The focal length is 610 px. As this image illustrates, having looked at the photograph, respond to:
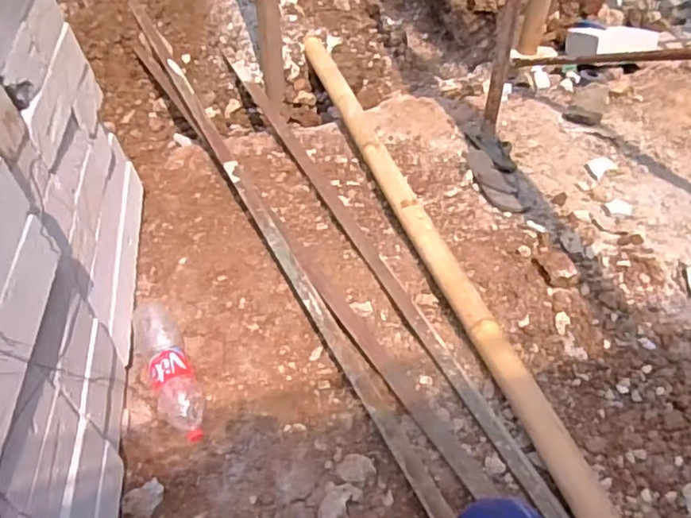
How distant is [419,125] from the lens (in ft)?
6.092

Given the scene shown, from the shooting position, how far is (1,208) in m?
0.840

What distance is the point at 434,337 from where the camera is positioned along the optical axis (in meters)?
1.297

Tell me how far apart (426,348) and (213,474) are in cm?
50.0

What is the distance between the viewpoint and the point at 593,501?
975 millimetres

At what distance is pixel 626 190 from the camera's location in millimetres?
1710

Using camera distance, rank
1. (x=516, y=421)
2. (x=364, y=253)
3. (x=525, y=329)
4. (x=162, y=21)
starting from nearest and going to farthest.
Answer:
(x=516, y=421)
(x=525, y=329)
(x=364, y=253)
(x=162, y=21)

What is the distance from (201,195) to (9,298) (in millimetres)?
879

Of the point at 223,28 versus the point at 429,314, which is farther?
the point at 223,28

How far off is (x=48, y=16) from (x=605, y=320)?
50.94 inches

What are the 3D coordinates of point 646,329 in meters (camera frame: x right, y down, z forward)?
(0.646, 0.151, 1.314)

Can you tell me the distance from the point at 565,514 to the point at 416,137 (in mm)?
1128

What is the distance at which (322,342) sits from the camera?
131.6cm

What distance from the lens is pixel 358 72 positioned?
6.706 ft

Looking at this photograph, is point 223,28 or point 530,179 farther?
point 223,28

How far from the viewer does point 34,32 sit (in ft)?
3.662

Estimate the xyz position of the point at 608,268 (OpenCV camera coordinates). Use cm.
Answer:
(62.2, 2.2, 144.4)

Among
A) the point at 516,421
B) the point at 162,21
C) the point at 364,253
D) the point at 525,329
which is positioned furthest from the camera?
the point at 162,21

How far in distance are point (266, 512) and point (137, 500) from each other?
0.245 m

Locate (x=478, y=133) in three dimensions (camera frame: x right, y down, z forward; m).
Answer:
(0.400, -0.378, 1.837)

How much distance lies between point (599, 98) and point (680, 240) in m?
0.678

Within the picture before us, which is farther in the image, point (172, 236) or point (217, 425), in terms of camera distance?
point (172, 236)

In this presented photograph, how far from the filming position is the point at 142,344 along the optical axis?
4.395ft
